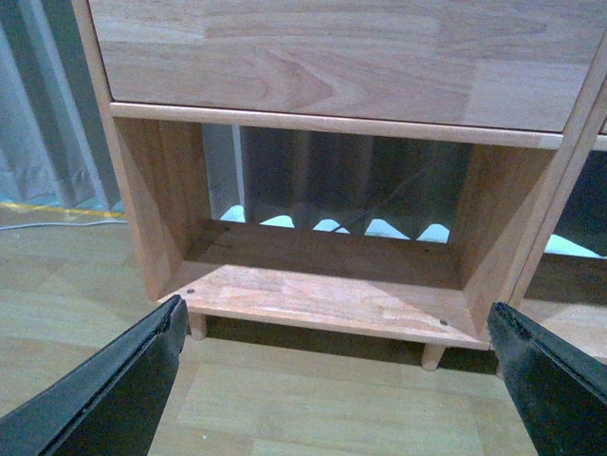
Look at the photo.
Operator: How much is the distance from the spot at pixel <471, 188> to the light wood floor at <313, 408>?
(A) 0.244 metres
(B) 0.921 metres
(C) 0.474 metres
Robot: (C)
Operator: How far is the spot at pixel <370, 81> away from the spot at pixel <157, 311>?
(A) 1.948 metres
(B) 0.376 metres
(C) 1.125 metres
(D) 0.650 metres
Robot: (B)
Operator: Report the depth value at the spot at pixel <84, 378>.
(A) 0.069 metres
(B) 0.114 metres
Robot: (A)
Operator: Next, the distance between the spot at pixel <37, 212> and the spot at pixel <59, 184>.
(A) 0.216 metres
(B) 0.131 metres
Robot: (A)
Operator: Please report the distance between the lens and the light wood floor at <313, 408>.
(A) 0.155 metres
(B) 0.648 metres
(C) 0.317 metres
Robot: (B)
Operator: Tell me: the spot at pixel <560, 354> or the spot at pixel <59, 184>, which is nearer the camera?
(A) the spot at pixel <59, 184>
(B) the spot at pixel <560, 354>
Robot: (B)
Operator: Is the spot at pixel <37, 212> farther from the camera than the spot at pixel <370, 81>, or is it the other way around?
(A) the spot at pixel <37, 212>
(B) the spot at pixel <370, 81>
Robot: (A)
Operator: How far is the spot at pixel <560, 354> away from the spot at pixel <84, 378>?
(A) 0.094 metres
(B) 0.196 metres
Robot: (A)
